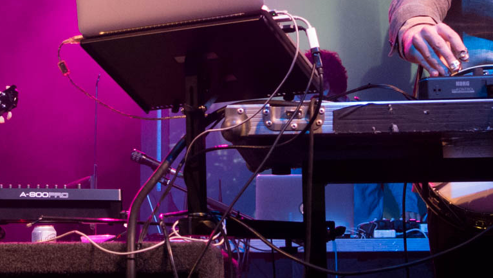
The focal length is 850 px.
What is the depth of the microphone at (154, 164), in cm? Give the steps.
Opposite edges: (131, 151), (181, 176)
Actual size across the view: about 17.7 cm
Size in pixels = sqrt((181 - 131)^2 + (176 - 151)^2) = 56 px
Depth = focal length * actual size / size in pixels = 850 * 17.7 / 56 = 268.7 cm
